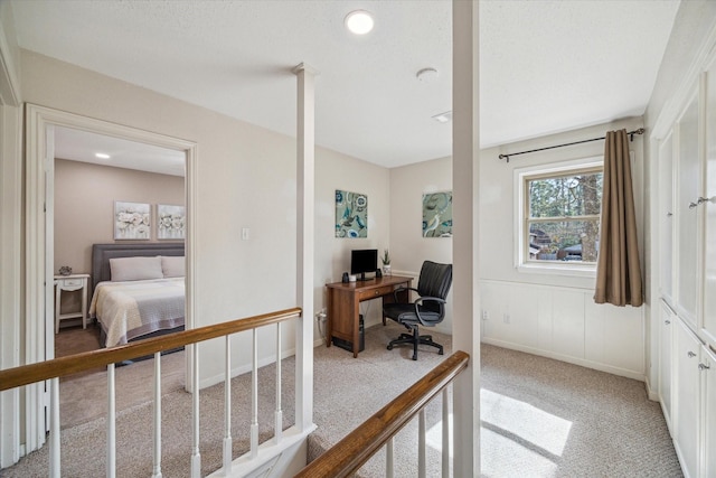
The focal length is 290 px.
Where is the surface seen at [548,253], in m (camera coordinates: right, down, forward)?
(2.14, 0.16, 3.29)

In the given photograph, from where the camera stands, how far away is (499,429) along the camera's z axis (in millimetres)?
2012

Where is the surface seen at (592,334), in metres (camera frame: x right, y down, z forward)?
(2.30, 0.93, 2.87)

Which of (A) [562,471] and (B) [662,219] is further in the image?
(B) [662,219]

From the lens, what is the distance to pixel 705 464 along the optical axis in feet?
4.09

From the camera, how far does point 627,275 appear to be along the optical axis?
8.54ft

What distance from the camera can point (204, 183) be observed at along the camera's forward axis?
2521 mm

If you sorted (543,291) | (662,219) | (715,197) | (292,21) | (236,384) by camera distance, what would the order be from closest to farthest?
1. (715,197)
2. (292,21)
3. (662,219)
4. (236,384)
5. (543,291)

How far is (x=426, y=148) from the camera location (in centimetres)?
367

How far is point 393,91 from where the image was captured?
2.25 metres

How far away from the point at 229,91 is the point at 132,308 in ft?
8.22

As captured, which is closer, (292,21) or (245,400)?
(292,21)

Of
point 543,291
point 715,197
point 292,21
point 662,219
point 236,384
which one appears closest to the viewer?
point 715,197

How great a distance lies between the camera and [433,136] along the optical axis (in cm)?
323

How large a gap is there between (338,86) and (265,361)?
8.60 ft

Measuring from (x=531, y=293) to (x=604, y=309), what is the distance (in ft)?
2.04

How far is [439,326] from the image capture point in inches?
158

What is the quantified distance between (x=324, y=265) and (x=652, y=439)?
303 centimetres

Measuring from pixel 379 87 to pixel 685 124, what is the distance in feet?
5.89

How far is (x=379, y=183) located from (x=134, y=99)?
301cm

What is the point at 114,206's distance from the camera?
15.3 feet

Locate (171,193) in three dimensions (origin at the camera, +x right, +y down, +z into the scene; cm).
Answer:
(-335, -82, 525)
